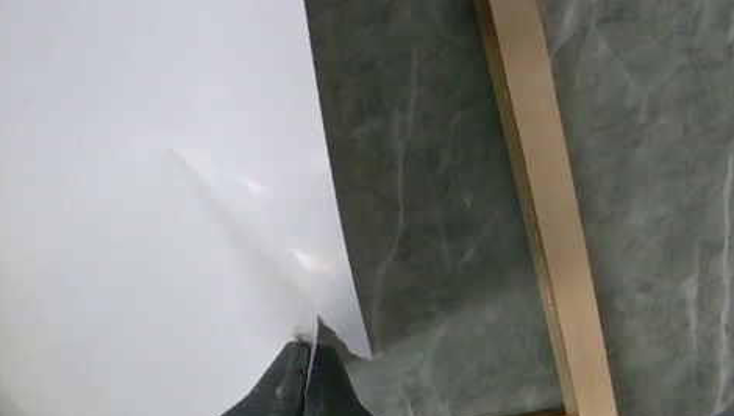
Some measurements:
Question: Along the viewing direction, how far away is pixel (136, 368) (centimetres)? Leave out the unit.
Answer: 29.6

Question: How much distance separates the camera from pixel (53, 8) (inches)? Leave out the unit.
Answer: 9.7

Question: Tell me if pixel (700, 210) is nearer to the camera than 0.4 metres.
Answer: Yes.

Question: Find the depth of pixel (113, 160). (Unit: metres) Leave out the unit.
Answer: 0.262

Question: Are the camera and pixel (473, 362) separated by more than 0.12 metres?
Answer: Yes.

